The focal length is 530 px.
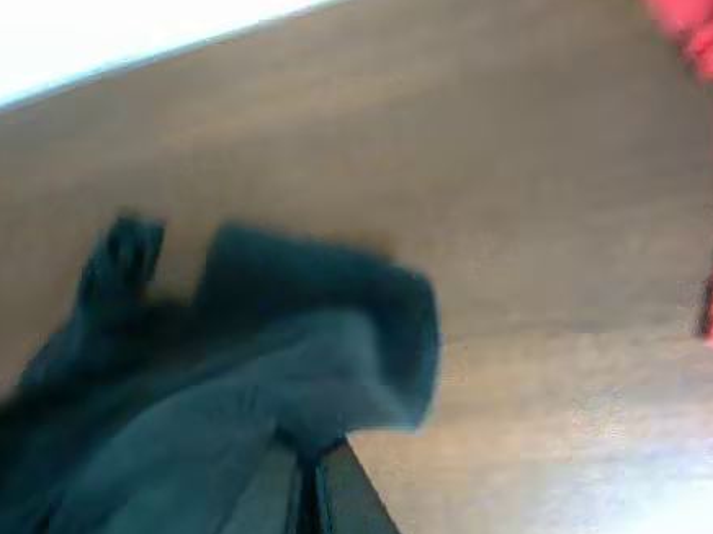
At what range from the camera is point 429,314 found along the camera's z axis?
504 mm

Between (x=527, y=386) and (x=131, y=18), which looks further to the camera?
(x=131, y=18)

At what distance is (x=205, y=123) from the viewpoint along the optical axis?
60.1 centimetres

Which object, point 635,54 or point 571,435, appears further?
point 635,54

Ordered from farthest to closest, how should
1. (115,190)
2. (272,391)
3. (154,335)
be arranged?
(115,190), (154,335), (272,391)

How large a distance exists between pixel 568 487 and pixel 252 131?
461 millimetres

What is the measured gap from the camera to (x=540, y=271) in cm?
49.6

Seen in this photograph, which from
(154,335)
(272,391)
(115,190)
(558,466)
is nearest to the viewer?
(558,466)

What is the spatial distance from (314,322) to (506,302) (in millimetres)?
176

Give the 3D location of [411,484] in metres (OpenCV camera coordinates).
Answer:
(0.047, 0.190, 0.472)

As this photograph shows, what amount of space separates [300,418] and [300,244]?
17.3cm

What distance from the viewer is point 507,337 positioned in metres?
0.487

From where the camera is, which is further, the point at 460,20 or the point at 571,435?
the point at 460,20

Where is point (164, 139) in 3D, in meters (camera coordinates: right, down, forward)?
(-0.227, -0.151, 0.606)

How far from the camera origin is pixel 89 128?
0.632m

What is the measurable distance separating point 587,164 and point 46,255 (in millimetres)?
596

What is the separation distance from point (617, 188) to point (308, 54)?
34.9 cm

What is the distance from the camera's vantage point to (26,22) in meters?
0.548

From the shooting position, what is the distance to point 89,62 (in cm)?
62.8

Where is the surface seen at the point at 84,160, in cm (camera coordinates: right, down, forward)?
(-33.6, -13.1, 62.2)

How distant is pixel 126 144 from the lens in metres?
0.615

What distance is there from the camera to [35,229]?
2.007 ft

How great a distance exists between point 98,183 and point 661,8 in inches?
24.56
